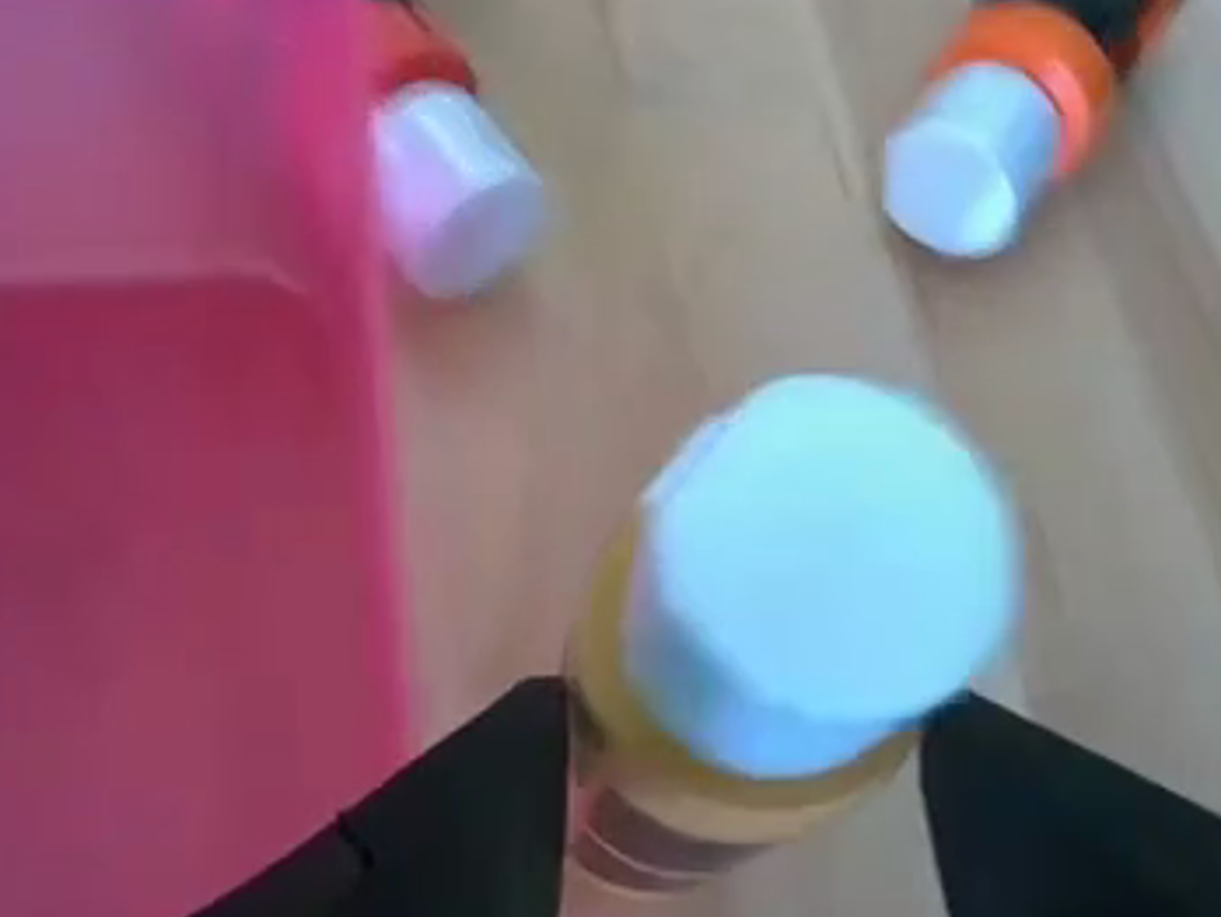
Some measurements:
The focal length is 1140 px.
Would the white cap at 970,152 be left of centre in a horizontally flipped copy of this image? yes
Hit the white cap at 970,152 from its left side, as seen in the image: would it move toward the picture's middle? no
